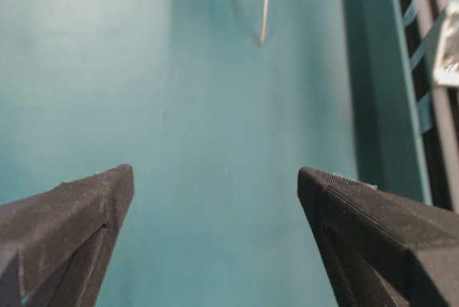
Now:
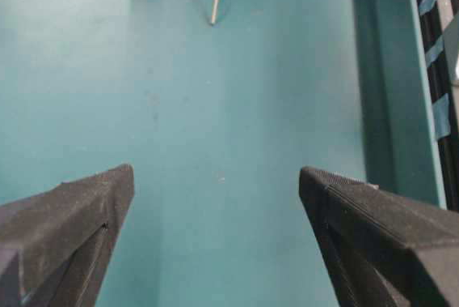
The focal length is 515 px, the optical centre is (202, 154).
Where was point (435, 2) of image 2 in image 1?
[416, 13]
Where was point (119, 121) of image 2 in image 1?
[133, 119]
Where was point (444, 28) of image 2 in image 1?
[423, 37]
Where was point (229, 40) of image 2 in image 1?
[232, 47]
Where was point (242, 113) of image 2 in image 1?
[245, 113]
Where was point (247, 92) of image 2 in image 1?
[249, 94]
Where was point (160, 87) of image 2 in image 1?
[170, 89]
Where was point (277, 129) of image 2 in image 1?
[276, 126]
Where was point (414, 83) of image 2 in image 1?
[400, 86]
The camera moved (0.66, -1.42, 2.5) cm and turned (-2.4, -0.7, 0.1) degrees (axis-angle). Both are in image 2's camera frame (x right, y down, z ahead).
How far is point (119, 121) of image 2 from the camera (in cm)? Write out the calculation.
In image 1: (133, 119)
Lens distortion: small
Corrected for the turn = (133, 119) rotated by (2.4, 0.7, -0.1) degrees = (139, 97)
Shift in y = 97 − 121 = -24 px
Pixels from centre = 97 − 154 = -57 px
Depth = (focal length × move down − pixels from centre × move ahead) ÷ shift = (515 × (-1.42) − (-57) × 2.5) ÷ (-24) = (-731.3 − (-142.5)) ÷ (-24) = -588.8 ÷ (-24) = 24.5 cm
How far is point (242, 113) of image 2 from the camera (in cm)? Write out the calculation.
In image 1: (245, 113)
Lens distortion: small
Corrected for the turn = (245, 113) rotated by (2.4, 0.7, -0.1) degrees = (251, 91)
Shift in y = 91 − 113 = -22 px
Pixels from centre = 91 − 154 = -63 px
Depth = (focal length × move down − pixels from centre × move ahead) ÷ shift = (515 × (-1.42) − (-63) × 2.5) ÷ (-22) = (-731.3 − (-157.5)) ÷ (-22) = -573.8 ÷ (-22) = 26.1 cm
